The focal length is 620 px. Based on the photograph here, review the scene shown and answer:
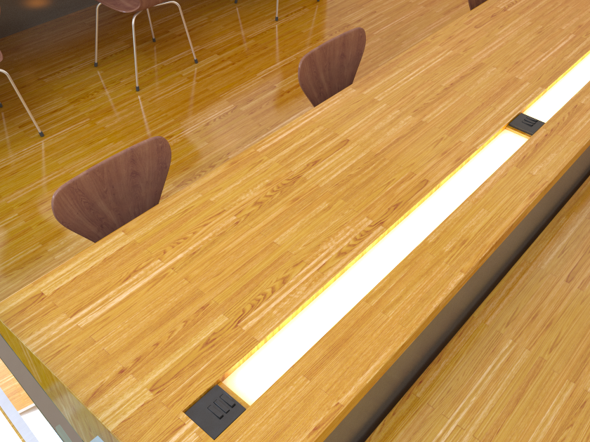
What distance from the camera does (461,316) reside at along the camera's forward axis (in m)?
1.83

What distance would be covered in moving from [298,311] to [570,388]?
80 centimetres

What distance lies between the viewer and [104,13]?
153 inches

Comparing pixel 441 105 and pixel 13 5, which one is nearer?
pixel 441 105

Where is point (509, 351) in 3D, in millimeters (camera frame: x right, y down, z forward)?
(607, 369, 1765)

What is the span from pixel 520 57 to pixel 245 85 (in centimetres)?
147

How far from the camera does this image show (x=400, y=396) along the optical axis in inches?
66.5

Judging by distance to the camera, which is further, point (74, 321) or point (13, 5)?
point (13, 5)

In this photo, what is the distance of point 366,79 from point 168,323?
123 centimetres

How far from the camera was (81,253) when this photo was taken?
1.56m

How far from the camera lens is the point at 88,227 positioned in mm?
1714

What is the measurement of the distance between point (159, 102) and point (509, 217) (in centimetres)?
203

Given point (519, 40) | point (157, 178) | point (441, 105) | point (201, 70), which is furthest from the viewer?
point (201, 70)

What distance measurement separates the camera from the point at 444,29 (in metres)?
2.54

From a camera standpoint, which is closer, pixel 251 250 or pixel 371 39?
pixel 251 250

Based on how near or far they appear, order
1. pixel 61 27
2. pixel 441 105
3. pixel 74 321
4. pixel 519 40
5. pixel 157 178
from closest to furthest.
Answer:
1. pixel 74 321
2. pixel 157 178
3. pixel 441 105
4. pixel 519 40
5. pixel 61 27

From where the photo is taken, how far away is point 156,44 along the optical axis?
3614 millimetres

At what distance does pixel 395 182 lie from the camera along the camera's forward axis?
71.2 inches

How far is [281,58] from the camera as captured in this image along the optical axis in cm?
354

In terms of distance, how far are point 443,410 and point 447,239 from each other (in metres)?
0.45

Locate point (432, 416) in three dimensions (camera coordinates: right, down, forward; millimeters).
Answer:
(354, 504, 1609)

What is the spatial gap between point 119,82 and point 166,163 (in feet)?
5.43

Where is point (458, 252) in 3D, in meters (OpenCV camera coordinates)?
(0.42, 0.08, 1.61)
